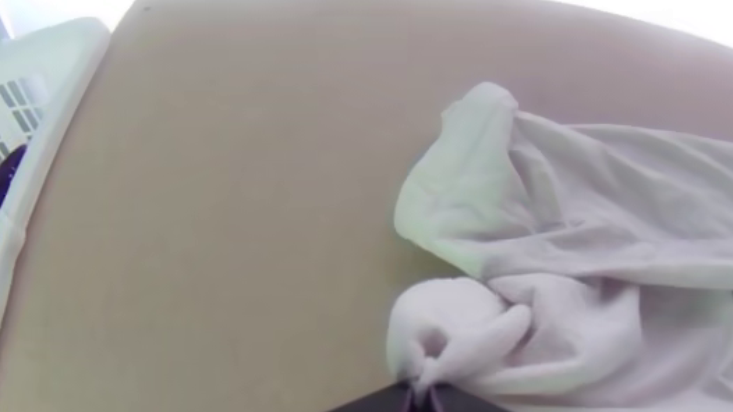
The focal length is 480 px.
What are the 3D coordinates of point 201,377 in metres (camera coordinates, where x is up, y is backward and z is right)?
(-0.079, -0.208, -0.080)

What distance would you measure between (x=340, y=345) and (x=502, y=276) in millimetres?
83

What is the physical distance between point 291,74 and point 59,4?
0.377m

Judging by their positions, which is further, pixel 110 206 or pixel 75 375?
pixel 110 206

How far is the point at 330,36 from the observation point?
351mm

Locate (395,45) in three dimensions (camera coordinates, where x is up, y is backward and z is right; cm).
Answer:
(12.1, -34.6, 1.9)

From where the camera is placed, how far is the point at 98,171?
0.921 ft

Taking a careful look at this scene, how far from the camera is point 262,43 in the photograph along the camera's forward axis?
0.349m

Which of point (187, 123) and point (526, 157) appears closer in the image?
point (526, 157)

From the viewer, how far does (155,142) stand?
0.292 metres

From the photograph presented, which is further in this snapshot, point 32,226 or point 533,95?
point 533,95

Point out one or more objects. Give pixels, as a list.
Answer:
- shirt [592,327]

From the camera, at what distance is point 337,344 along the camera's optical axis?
21.9 cm

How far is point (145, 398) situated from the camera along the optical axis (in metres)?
0.201

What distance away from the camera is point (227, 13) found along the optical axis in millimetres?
376

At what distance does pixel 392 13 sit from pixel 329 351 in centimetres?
27.6

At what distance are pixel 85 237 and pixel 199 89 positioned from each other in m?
0.129

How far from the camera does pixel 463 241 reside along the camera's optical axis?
0.230 m
